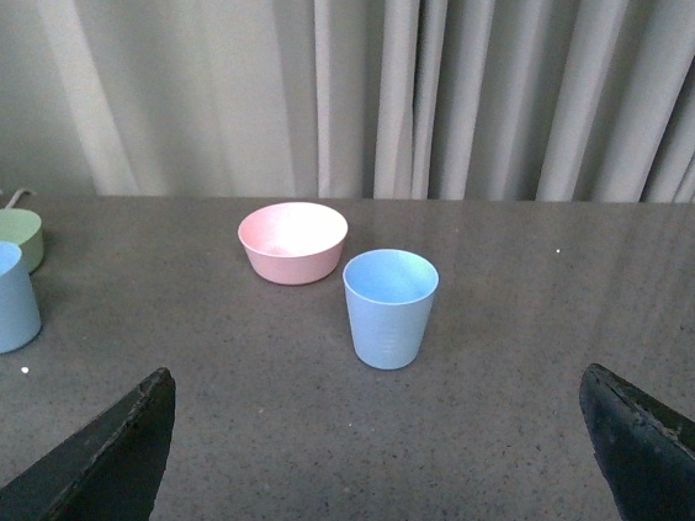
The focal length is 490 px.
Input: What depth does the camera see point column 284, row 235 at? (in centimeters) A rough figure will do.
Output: 59 cm from the camera.
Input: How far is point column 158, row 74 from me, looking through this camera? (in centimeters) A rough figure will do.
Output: Close to 64 cm.
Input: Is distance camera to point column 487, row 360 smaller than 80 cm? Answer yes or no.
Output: yes
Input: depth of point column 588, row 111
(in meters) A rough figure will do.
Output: I'd say 0.63 m.
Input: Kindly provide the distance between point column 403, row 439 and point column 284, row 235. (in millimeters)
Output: My estimate is 304 mm.
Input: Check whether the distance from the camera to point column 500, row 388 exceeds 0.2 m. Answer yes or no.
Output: yes
